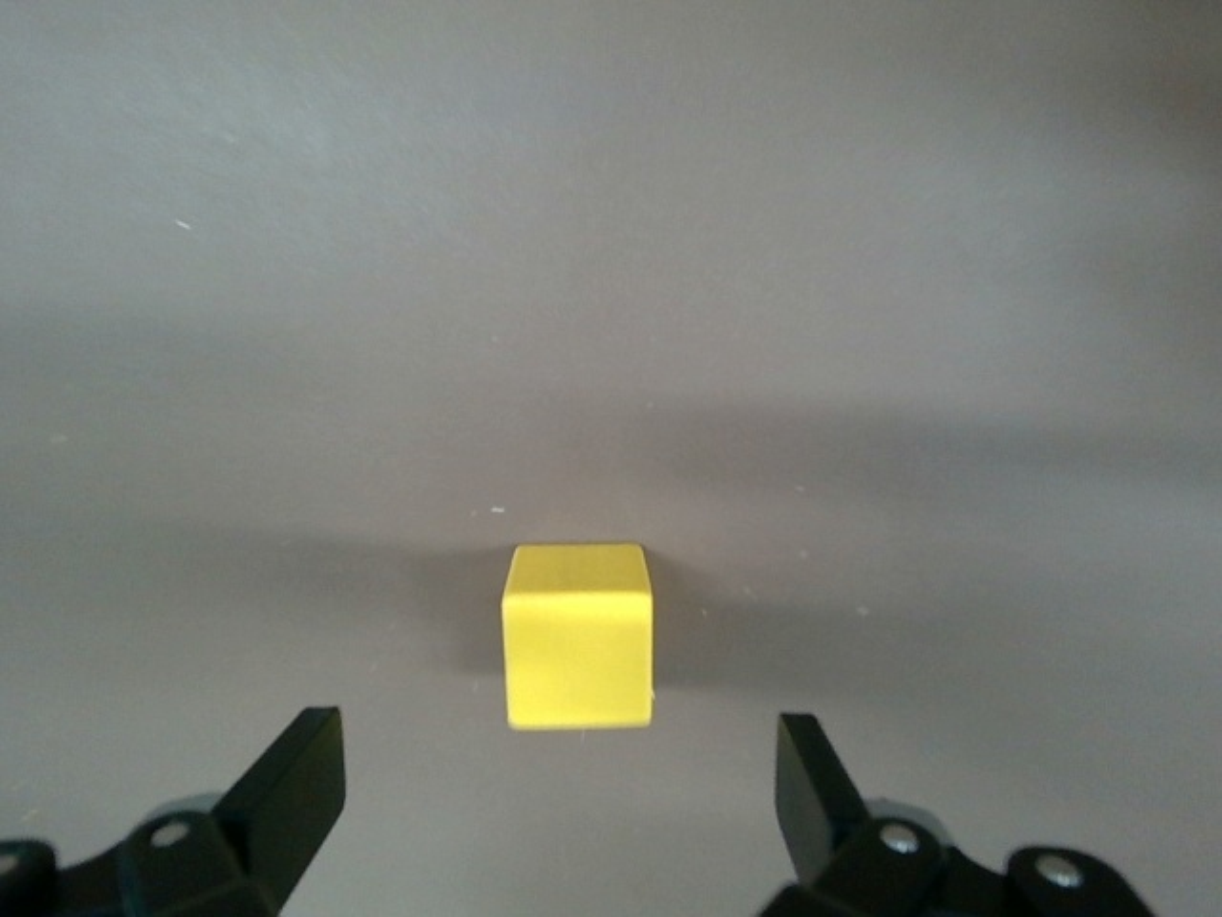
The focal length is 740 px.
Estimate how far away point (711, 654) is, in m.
0.303
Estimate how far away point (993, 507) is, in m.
0.289
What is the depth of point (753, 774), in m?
0.318
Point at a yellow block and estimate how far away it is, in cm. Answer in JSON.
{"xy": [579, 600], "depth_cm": 24.4}
